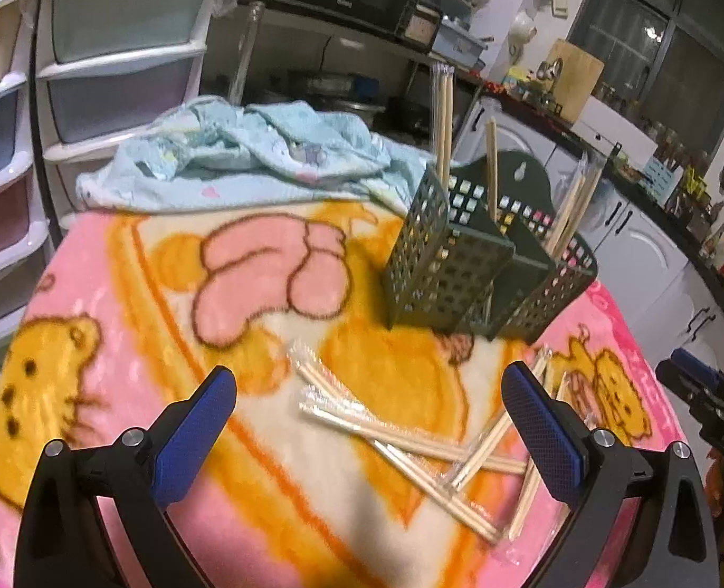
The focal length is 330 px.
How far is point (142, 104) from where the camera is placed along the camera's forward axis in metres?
0.43

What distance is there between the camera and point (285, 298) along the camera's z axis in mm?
260

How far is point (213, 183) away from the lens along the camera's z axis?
0.33 meters

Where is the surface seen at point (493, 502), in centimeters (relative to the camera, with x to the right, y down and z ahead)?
(9.4, 15.1, 18.5)

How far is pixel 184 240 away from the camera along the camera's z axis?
264 millimetres

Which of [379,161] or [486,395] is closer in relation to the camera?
[486,395]

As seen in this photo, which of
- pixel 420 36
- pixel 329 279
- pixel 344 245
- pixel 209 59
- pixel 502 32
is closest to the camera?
pixel 329 279

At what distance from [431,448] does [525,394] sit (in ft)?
0.42

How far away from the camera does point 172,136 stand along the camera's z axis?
0.34 metres

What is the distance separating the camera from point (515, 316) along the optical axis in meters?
0.29

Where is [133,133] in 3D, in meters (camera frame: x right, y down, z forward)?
(-0.429, -0.295, 0.441)

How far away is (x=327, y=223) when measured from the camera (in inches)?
13.70

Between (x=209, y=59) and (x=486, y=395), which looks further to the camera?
(x=209, y=59)

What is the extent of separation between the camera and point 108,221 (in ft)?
0.80

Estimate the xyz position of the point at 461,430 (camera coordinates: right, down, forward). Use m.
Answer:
(0.075, 0.104, 0.224)

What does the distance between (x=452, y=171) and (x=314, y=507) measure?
264 mm

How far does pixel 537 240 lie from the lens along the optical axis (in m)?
0.25

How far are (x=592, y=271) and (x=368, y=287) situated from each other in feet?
0.71

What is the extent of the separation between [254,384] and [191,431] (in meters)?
0.12

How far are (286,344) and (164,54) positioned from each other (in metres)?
0.55

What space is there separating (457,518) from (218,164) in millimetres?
411

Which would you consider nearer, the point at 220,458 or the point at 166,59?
the point at 220,458

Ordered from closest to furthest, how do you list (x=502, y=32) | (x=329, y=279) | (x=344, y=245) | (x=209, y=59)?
(x=329, y=279) → (x=344, y=245) → (x=209, y=59) → (x=502, y=32)
